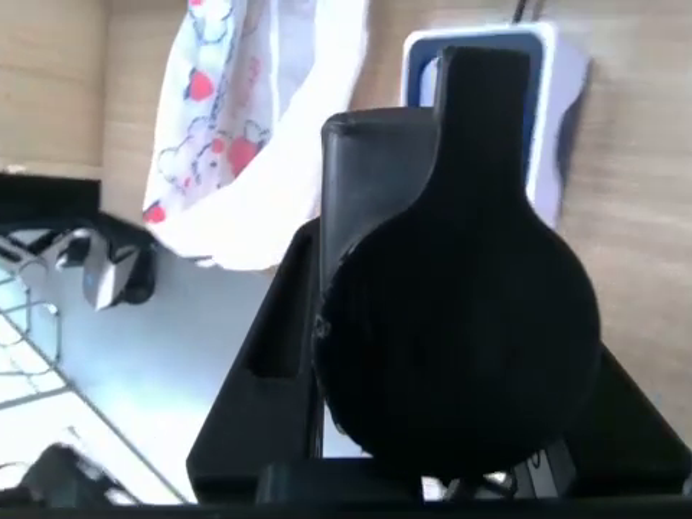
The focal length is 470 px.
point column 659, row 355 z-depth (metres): 0.26
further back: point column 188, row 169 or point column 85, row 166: point column 85, row 166
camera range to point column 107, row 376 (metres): 2.45
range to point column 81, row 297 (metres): 2.62
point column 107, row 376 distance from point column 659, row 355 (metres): 2.66
